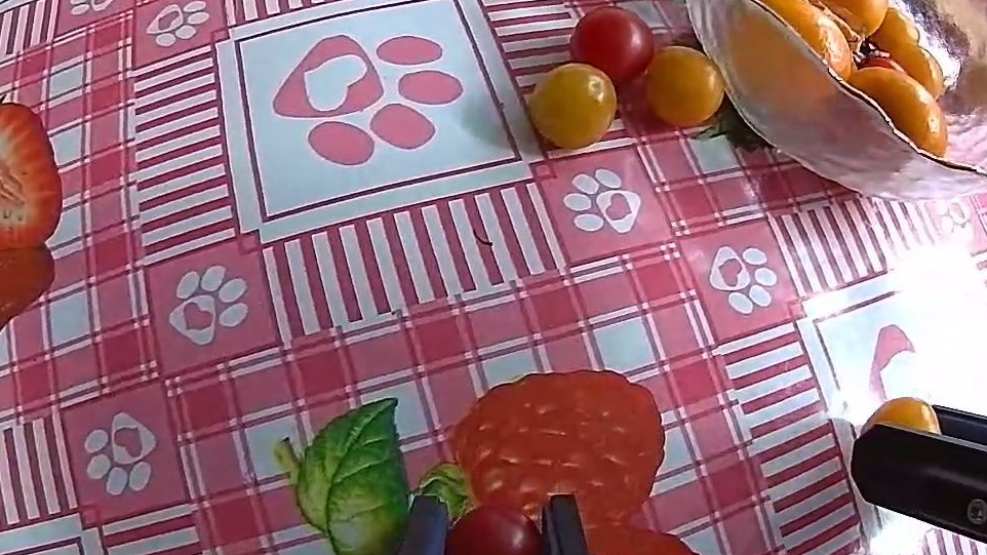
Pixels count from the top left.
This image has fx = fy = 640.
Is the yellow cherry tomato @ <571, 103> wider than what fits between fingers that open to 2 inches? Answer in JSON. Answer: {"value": false}
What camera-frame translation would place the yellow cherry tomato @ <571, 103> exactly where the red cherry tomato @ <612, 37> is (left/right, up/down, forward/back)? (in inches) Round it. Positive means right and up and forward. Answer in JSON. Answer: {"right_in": 0, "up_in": 1, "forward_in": 0}
